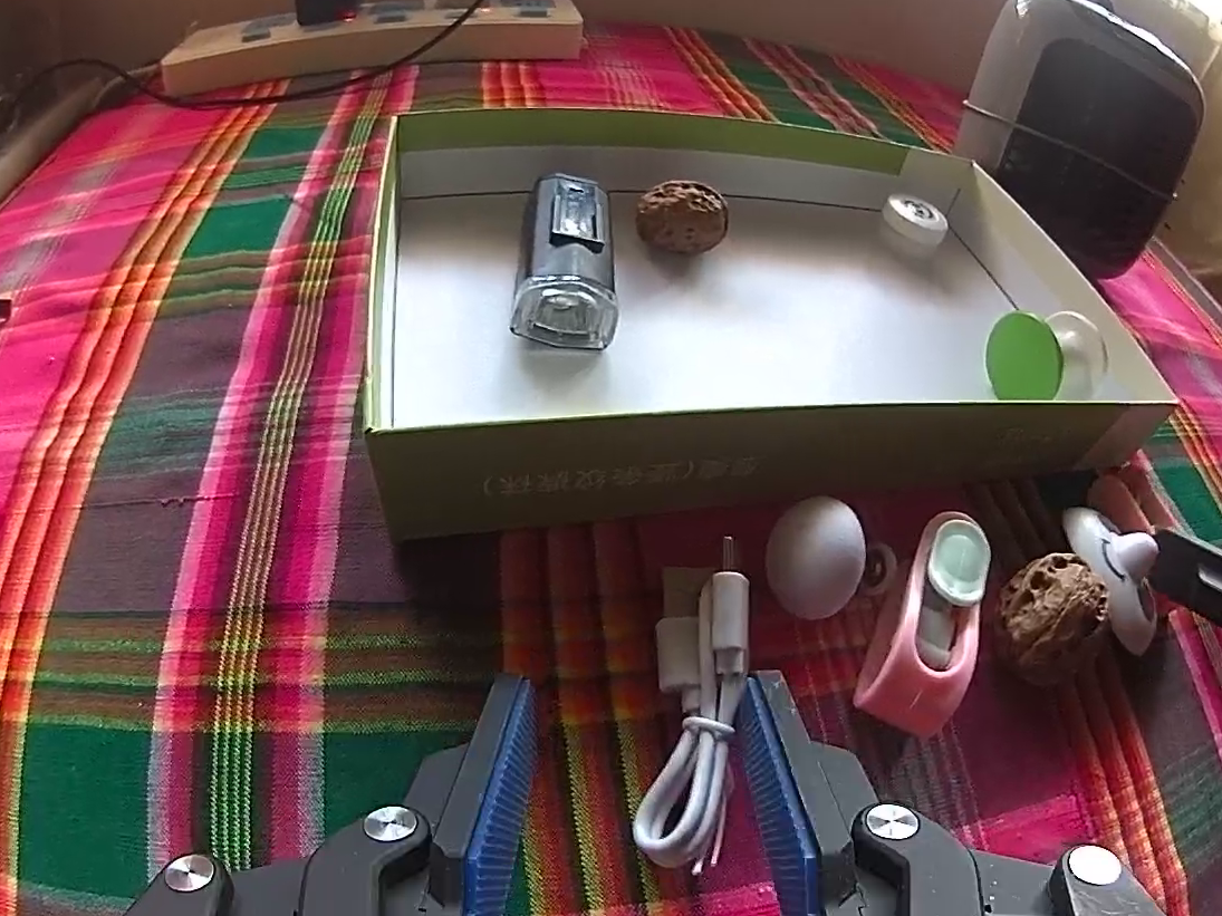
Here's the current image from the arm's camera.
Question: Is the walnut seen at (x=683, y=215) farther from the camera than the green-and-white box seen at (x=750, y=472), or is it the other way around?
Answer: The walnut

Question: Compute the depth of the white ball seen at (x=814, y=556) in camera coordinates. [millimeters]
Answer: 133 mm

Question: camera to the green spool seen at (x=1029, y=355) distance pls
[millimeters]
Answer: 191 mm

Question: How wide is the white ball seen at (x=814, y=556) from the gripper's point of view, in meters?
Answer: 0.021 m

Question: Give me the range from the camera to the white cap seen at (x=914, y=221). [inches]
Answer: 9.1 in

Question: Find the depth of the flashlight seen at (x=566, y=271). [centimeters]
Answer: 17.0 cm

